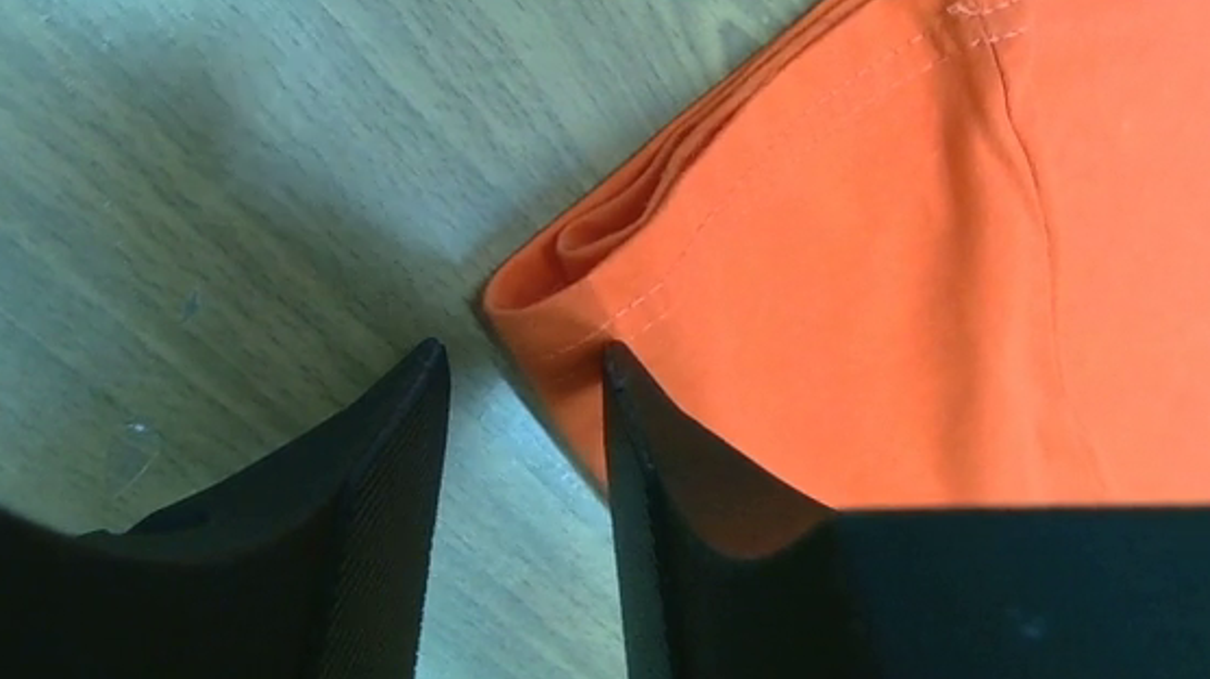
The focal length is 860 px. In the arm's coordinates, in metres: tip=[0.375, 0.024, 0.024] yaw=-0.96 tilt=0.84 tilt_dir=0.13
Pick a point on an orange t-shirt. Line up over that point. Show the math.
Orange t-shirt: at (930, 257)
Where the gripper would land: (507, 356)
Error right in the image: about 0.107 m
Error up in the image: about 0.009 m
Image right, in the arm's axes = (cos(yaw), sin(yaw)) = (cos(-0.96), sin(-0.96)) = (0.574, -0.819)
Image up, in the arm's axes = (-sin(yaw), cos(yaw)) = (0.819, 0.574)
Move = error right * image right + error up * image up = 0.107 * (0.574, -0.819) + 0.009 * (0.819, 0.574) = (0.069, -0.082) m
New position = tip + move = (0.375, 0.024) + (0.069, -0.082) = (0.444, -0.058) m
Length of the move = sqrt(0.069^2 + (-0.082)^2) = 0.107 m
Already lined up (within 0.02 m)? 0.107 >= 0.02, so no
